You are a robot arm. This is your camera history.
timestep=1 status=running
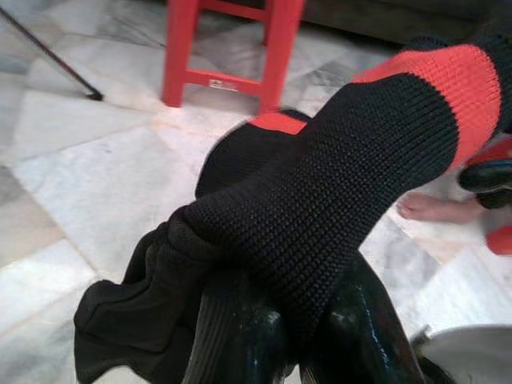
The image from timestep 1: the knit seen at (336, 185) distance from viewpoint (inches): 2.4
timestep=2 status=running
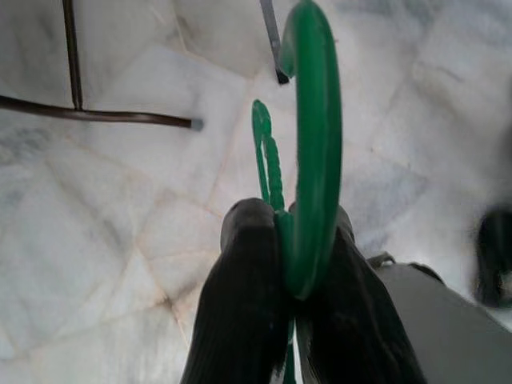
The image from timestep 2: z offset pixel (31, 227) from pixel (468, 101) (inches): 6.0
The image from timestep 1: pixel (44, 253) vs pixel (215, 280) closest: pixel (215, 280)
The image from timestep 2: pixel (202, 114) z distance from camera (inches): 26.8
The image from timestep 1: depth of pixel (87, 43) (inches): 36.1
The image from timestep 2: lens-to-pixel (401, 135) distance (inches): 24.3
